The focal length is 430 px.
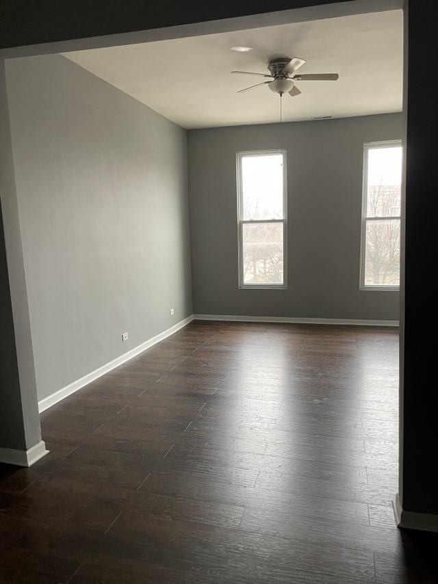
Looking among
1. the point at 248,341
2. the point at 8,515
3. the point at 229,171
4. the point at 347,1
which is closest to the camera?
the point at 347,1

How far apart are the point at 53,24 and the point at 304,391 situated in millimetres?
3091

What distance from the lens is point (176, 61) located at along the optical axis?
3.67 m

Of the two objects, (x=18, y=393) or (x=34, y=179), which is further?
(x=34, y=179)

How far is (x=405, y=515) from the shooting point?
1.96m

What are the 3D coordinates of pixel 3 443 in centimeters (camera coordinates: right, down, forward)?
(-131, 92, 259)

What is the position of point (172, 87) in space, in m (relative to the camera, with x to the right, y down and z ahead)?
(-0.48, -2.12, 4.41)

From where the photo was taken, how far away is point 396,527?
1.97 meters

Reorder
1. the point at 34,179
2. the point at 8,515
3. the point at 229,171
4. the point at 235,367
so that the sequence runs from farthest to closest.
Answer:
the point at 229,171 → the point at 235,367 → the point at 34,179 → the point at 8,515

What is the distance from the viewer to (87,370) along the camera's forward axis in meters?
4.01

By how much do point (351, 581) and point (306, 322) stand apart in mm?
4830

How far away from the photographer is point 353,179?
5.95 meters

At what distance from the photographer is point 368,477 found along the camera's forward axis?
237cm

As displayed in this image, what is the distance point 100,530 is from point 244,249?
195 inches

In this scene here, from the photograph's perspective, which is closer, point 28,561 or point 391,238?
point 28,561

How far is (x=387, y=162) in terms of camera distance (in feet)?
19.3

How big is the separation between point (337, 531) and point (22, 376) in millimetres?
1892

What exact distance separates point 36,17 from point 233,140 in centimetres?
439

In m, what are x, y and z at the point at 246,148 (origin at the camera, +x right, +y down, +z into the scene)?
(0.40, -2.11, 6.27)

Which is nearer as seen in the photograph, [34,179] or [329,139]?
[34,179]

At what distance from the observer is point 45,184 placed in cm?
342

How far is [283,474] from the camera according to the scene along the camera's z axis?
7.91 feet

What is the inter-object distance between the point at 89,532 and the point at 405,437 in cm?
152
